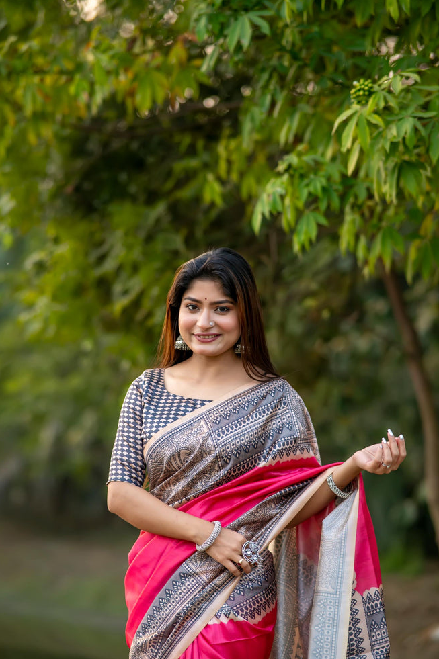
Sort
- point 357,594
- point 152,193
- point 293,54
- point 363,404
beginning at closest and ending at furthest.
1. point 357,594
2. point 293,54
3. point 152,193
4. point 363,404

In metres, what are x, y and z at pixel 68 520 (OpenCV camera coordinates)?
(-2.12, 2.68, 23.42)

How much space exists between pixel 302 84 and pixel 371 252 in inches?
44.7

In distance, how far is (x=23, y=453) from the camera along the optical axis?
21.6m

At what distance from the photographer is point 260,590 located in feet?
15.2

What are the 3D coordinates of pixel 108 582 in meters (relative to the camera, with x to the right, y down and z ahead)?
(-1.20, 2.73, 18.05)

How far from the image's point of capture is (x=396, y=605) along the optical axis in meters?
14.4

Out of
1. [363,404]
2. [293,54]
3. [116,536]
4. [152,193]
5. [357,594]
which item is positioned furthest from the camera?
[116,536]

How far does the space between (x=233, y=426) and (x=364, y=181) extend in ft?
5.94

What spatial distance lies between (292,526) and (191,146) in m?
5.31

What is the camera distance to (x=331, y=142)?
6.02m

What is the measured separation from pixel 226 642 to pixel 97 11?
5.48 meters

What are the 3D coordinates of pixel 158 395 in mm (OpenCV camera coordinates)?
(-175, 190, 4820)

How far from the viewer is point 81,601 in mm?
17393

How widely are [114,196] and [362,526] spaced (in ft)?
18.2

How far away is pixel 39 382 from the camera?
18.1m

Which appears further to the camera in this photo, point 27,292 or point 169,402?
point 27,292

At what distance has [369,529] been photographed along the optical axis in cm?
464

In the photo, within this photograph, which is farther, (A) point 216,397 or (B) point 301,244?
(B) point 301,244

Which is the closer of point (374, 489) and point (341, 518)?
point (341, 518)

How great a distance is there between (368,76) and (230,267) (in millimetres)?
1429

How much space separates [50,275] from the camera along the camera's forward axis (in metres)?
9.88

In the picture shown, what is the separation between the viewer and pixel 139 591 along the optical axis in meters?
4.64
